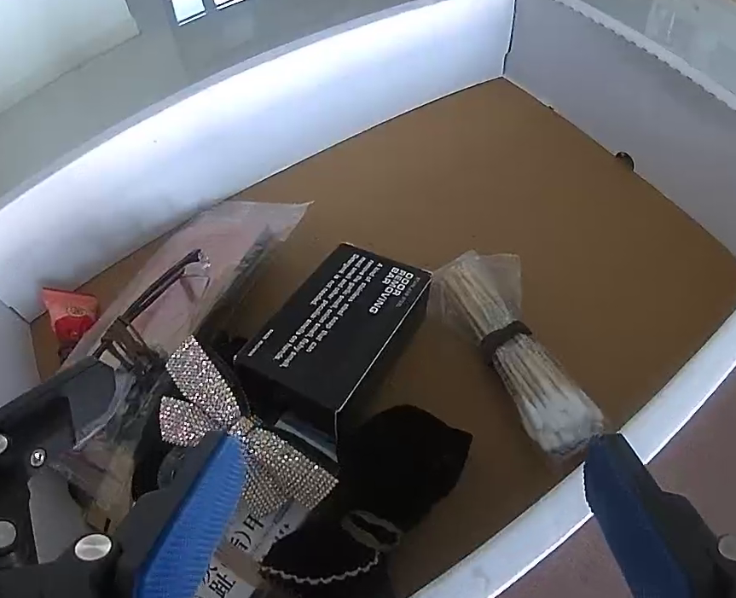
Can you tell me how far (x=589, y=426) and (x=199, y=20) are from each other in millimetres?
2098

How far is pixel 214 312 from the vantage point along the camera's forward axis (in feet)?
0.956

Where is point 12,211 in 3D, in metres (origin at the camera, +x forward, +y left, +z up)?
(0.284, 0.234, 0.056)

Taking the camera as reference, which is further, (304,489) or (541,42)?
(541,42)

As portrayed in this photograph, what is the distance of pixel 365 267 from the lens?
0.948 feet

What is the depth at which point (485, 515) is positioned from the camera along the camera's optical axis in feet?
0.783

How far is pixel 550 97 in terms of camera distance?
393 millimetres

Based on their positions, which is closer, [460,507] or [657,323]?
[460,507]

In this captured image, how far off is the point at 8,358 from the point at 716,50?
6.830 ft

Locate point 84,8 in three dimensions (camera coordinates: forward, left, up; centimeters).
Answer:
(155.1, 109.4, 108.4)

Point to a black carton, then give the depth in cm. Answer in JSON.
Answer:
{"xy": [338, 338], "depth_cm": 25.6}

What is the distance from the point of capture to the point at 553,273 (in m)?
0.313

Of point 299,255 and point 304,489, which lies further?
point 299,255

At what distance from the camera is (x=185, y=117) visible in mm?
320

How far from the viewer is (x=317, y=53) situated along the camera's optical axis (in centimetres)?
33.7

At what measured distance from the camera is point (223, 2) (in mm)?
1870

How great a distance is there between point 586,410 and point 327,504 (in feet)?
0.429

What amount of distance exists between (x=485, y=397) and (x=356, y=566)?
115 millimetres
